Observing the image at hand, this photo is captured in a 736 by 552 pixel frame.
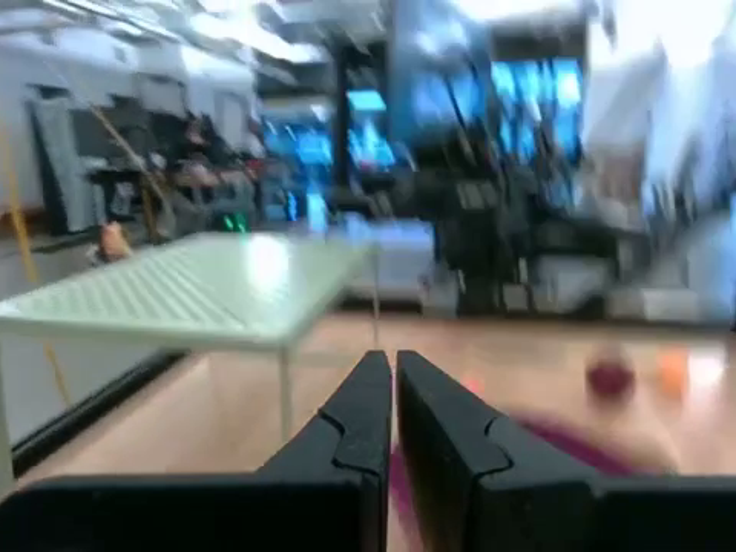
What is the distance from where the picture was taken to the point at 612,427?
1.560 ft

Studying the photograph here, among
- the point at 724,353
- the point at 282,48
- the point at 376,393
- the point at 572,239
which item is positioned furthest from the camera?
the point at 282,48

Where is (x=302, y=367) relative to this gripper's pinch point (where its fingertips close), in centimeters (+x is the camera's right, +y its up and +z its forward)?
(-8.4, -9.1, 49.1)

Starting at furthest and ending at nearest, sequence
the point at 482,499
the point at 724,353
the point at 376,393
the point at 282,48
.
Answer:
the point at 282,48 → the point at 724,353 → the point at 376,393 → the point at 482,499

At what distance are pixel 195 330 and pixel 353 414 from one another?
245 millimetres

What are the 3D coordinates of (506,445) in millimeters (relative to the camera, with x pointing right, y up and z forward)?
(18, -22, 66)

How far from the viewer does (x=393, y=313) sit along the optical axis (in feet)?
2.60

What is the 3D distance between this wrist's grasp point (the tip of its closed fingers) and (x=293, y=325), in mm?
202

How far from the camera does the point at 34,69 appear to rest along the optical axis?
408.9cm

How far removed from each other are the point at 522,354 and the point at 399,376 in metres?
0.58

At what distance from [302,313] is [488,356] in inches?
14.58

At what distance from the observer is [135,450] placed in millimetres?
430

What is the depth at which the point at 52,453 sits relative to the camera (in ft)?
1.38

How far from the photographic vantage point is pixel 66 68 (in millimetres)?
4098

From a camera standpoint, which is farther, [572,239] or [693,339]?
[572,239]

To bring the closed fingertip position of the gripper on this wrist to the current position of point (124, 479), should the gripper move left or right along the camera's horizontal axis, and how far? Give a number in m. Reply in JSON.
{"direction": "left", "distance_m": 0.022}

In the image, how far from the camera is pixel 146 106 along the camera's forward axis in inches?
164.37

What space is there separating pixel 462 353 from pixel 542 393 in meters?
0.13

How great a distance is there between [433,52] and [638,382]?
3.125 ft

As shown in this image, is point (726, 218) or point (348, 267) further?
point (726, 218)

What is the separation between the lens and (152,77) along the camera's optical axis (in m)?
4.12

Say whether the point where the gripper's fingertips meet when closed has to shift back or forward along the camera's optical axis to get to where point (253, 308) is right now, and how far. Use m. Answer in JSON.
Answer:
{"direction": "forward", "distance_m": 0.230}

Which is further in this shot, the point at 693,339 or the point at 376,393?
the point at 693,339

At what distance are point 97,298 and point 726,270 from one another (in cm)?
80.0

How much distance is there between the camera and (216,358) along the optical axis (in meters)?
0.62

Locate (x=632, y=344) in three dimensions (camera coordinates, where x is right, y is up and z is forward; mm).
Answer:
(350, -91, 675)

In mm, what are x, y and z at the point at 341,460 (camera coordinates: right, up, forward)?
(-3, -23, 61)
